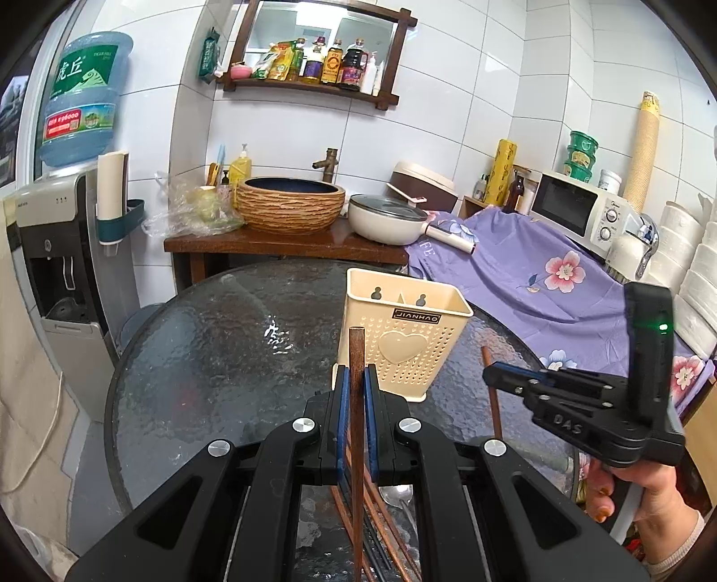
* **depth to the cream utensil holder near (x=403, y=345):** 30.5 centimeters.
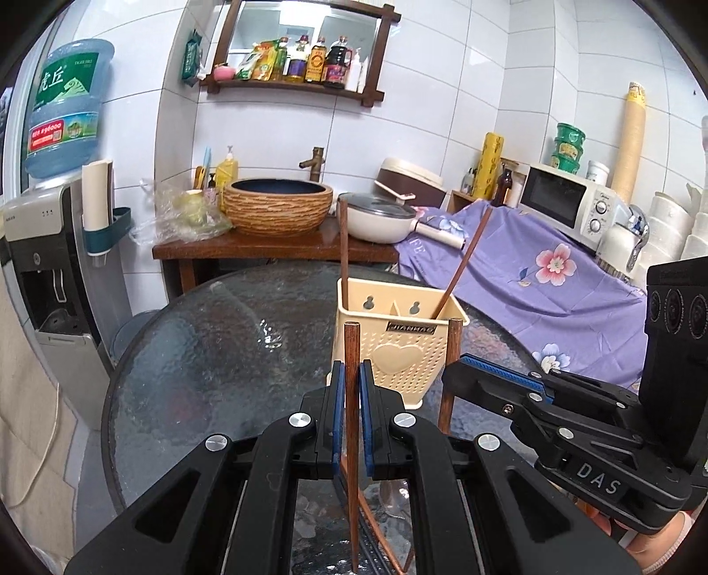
* **depth to the wooden counter near (x=274, y=247):** 75.5 centimeters.
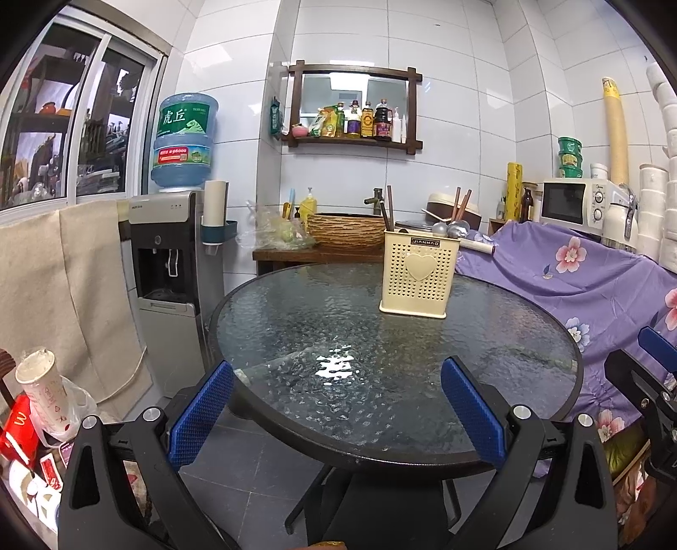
* **depth to the spot at (x=227, y=370):** 9.9 centimeters.
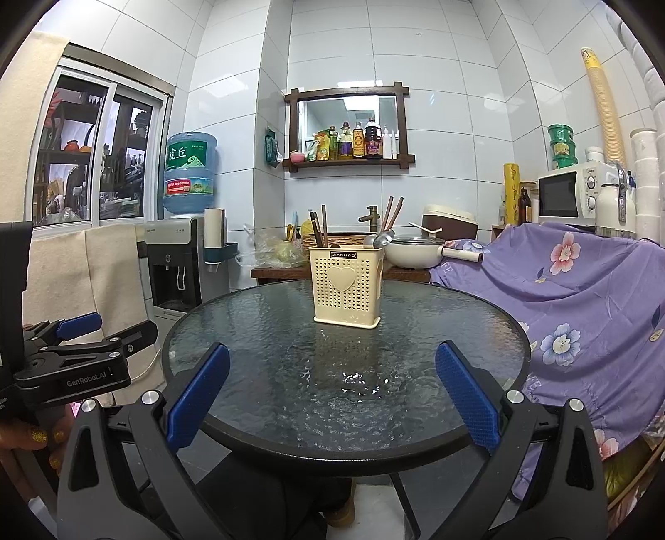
* **depth to the wooden bench near (x=283, y=272):** 111.9 centimeters.
